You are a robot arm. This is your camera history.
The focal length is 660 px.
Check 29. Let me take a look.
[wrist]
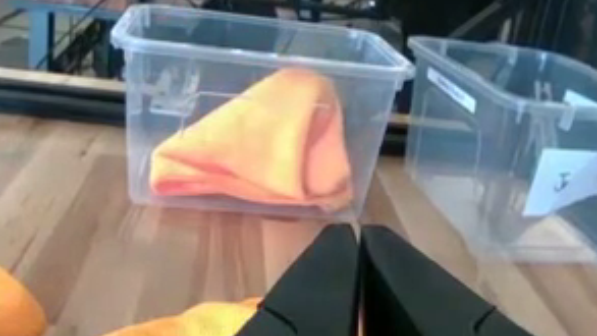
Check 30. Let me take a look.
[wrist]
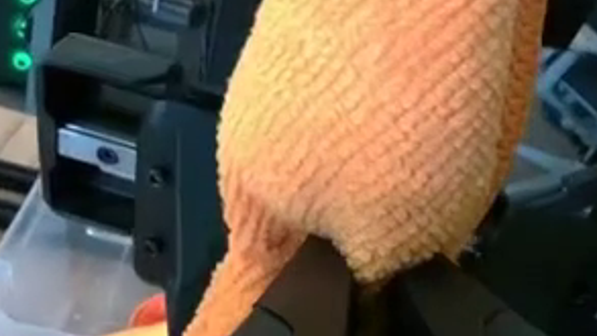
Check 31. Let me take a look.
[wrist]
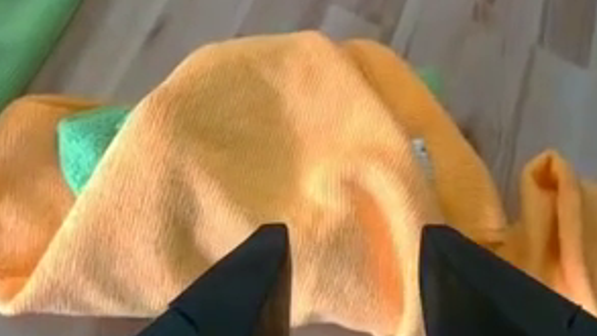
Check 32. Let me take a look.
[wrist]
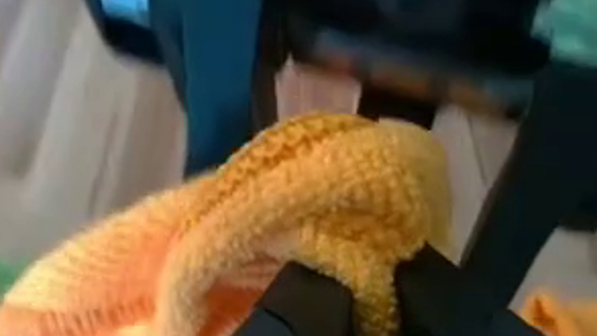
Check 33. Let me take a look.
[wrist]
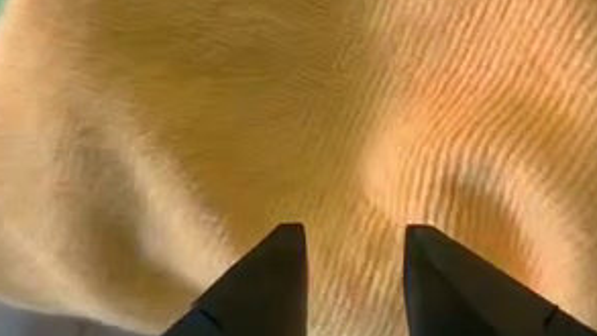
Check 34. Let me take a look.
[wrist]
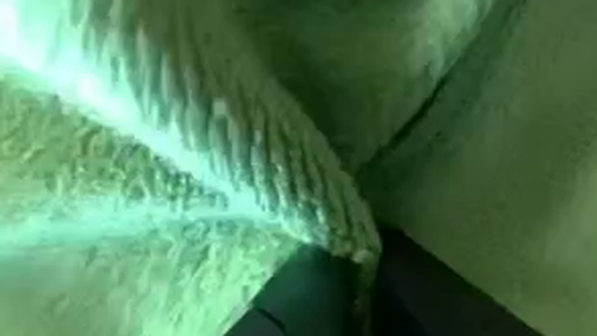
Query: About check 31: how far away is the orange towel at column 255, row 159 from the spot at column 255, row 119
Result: 0.021 meters
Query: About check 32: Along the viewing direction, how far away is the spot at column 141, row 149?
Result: 0.461 meters
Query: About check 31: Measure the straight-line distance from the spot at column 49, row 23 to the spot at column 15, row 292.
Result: 0.143 meters
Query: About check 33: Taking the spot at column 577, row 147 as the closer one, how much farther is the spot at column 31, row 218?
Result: 0.023 meters
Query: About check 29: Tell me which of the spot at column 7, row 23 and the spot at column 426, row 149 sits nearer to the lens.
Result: The spot at column 426, row 149
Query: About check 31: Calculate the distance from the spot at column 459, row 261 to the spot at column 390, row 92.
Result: 0.249 meters
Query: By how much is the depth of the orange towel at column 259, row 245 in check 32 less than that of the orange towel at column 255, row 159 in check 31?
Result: 0.209 meters
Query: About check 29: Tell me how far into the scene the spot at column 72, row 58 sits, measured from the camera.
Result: 2.037 meters
